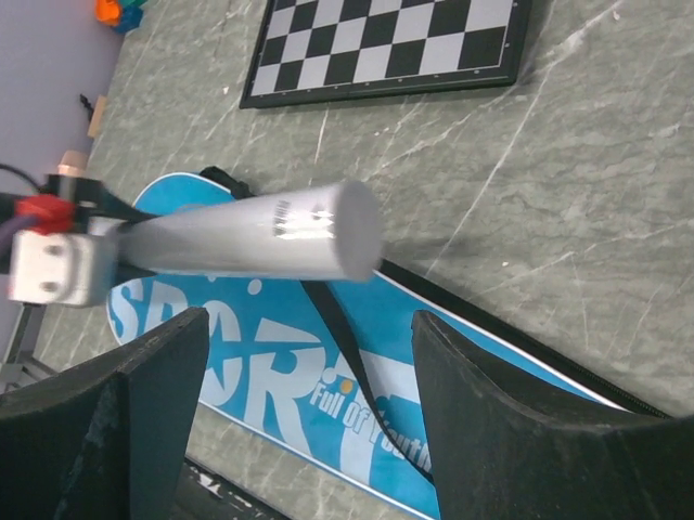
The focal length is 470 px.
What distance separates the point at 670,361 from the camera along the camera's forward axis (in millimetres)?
295

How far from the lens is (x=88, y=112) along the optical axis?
814 mm

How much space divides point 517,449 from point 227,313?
0.422 m

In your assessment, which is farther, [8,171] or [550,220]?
[8,171]

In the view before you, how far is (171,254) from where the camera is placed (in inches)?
13.48

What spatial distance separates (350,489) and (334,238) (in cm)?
23.4

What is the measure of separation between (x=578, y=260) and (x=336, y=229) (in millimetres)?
179

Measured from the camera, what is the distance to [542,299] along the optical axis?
1.125 feet

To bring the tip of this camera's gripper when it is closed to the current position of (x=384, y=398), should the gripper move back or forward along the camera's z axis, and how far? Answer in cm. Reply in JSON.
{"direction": "forward", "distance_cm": 20.8}

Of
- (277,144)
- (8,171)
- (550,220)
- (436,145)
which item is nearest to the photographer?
(550,220)

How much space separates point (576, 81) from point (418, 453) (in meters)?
0.300

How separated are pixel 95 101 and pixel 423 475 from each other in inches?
32.77

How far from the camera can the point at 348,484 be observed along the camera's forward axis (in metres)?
0.393

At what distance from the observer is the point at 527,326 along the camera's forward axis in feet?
1.131

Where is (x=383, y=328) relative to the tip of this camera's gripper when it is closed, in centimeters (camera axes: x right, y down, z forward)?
(4.1, 3.7, 22.9)

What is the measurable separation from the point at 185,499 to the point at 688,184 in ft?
1.719

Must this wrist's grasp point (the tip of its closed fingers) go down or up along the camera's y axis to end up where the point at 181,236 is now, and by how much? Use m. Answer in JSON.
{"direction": "up", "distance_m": 0.035}

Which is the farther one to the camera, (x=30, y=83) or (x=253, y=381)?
(x=30, y=83)

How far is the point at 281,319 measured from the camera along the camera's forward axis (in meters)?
0.426

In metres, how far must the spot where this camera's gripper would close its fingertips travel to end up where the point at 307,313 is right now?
0.269

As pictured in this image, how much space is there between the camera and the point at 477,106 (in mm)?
402

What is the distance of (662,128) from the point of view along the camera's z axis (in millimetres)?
325

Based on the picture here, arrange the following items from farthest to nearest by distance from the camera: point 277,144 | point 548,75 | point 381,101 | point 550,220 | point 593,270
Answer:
point 277,144
point 381,101
point 548,75
point 550,220
point 593,270

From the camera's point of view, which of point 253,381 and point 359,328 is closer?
point 359,328

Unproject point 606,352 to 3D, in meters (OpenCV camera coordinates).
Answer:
(0.170, 0.061, 0.314)

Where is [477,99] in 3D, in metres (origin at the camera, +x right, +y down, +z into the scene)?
(0.111, -0.137, 0.404)

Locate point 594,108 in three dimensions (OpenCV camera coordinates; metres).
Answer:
(0.182, -0.111, 0.351)
